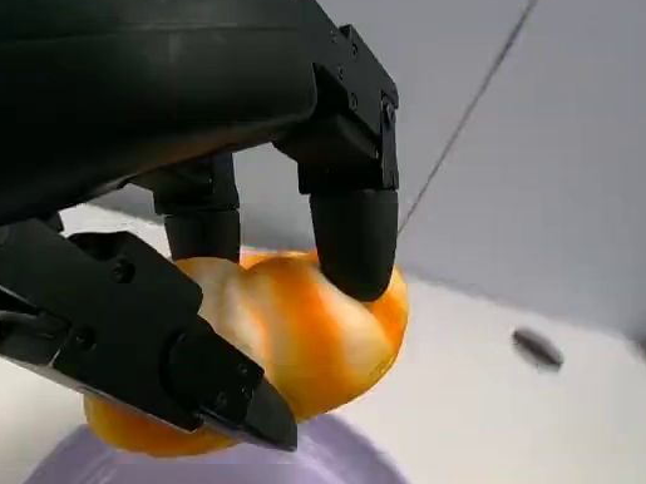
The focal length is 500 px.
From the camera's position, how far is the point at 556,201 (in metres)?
0.409

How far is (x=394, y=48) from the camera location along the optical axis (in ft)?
1.115

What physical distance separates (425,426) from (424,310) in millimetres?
130

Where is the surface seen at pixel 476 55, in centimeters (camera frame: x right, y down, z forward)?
(10.6, -13.0, 34.3)

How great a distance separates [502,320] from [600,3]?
0.274m

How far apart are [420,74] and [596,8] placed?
12.1cm

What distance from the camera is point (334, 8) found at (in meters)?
0.325

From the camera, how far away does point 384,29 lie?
0.333m

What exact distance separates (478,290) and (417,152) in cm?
16.0

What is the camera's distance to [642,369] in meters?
0.482

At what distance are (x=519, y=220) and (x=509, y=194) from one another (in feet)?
0.093

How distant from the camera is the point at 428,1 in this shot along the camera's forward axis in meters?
0.323

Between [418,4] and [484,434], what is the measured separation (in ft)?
0.960

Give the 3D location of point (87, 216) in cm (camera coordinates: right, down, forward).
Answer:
(-18.2, -2.0, 38.0)

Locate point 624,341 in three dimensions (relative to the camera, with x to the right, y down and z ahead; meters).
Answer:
(0.317, 0.106, 0.515)

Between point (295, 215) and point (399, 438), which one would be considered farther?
point (295, 215)

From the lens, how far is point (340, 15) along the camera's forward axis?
327mm

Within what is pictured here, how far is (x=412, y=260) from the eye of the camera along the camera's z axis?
0.446 metres

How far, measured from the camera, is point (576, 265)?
1.470 ft
